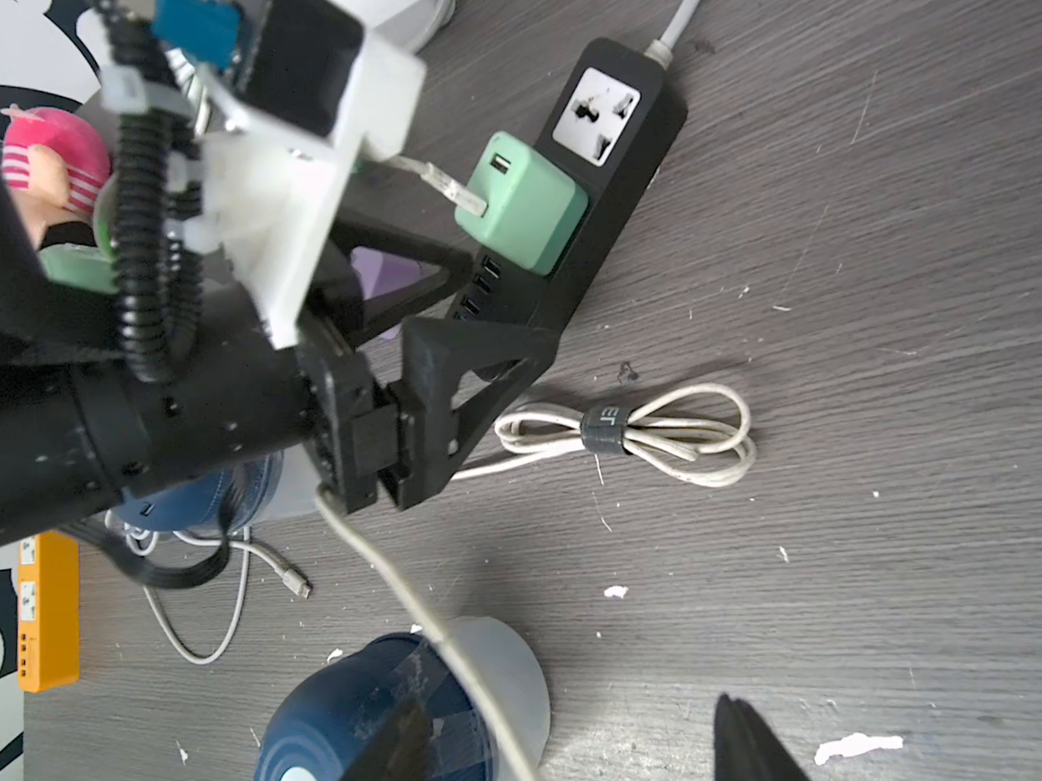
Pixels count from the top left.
Input: Say the depth of the black plastic power strip at [505, 294].
Output: It's about 0.264 m away.
Input: To pick up the green cube adapter at [528, 221], how wide is it across?
Output: Roughly 0.048 m.
